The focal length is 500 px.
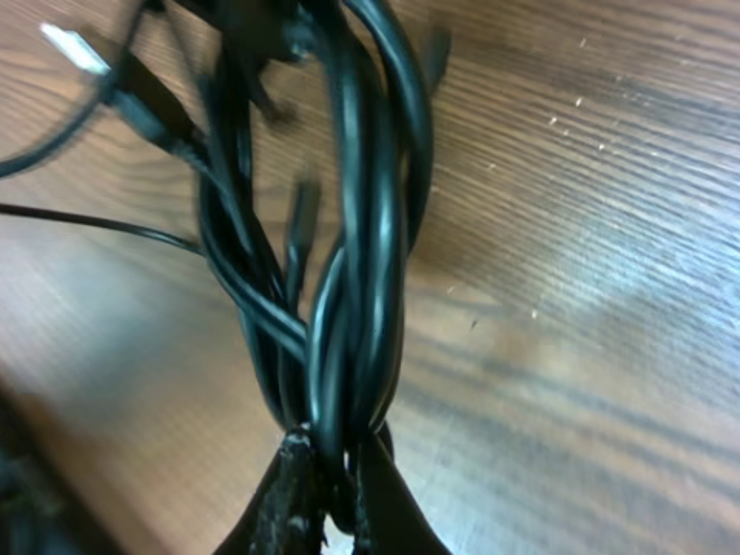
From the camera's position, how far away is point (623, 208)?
175mm

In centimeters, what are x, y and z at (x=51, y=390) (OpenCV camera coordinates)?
(-19.4, 6.9, 29.6)

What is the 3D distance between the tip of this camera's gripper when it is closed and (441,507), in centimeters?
11.3

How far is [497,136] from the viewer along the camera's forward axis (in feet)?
0.65

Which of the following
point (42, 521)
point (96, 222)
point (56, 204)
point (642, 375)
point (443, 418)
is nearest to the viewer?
point (642, 375)

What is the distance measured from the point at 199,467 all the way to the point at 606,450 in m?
0.18

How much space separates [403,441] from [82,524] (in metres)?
0.19

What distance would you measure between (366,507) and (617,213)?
149 millimetres

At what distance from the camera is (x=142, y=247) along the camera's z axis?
275mm

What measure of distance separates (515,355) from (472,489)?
0.171 feet

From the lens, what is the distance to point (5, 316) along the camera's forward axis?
0.33 meters

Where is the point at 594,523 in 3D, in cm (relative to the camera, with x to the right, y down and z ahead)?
(7.4, 8.2, 16.8)

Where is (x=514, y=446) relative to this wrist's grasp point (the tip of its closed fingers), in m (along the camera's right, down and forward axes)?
(0.056, 0.026, 0.087)

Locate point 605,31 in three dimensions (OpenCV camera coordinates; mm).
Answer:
(86, -90, 184)

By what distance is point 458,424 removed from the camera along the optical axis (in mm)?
191

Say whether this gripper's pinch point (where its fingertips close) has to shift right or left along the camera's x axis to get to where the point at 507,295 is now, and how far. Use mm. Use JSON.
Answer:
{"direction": "right", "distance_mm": 55}

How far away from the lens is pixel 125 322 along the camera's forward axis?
0.27 metres

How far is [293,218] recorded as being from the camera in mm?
227

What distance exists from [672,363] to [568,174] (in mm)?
73

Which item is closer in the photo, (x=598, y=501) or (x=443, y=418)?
(x=598, y=501)

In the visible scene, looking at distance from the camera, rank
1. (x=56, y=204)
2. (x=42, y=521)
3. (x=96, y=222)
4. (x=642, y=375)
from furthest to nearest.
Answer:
(x=56, y=204) → (x=96, y=222) → (x=42, y=521) → (x=642, y=375)

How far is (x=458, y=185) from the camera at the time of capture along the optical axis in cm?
20.1

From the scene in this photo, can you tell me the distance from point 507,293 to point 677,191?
6.4 centimetres

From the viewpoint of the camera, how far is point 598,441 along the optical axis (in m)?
0.17

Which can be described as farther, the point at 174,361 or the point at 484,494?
the point at 174,361

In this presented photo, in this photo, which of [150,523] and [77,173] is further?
[77,173]

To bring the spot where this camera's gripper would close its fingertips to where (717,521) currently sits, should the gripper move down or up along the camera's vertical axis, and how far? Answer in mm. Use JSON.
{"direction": "down", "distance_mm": 40}
